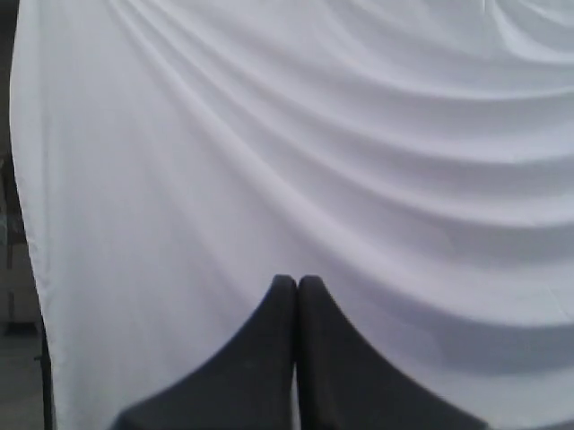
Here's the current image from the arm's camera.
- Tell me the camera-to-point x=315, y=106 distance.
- 46.6 in, roughly.
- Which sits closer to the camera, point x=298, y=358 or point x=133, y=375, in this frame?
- Point x=298, y=358 is nearer the lens.
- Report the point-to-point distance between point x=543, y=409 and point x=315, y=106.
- Close to 38.9 in.
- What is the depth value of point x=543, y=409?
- Its depth is about 45.2 in.
